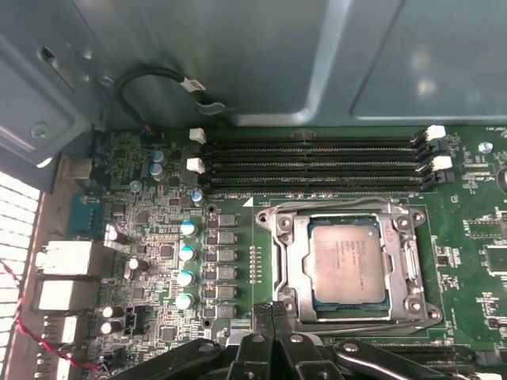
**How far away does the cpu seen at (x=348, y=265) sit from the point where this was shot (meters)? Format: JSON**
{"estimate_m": 0.175}

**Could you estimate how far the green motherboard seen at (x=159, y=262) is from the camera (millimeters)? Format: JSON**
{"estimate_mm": 186}

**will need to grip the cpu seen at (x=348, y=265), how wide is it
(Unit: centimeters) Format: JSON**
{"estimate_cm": 4.4}

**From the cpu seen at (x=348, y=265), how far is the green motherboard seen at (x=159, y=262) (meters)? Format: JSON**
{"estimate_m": 0.110}

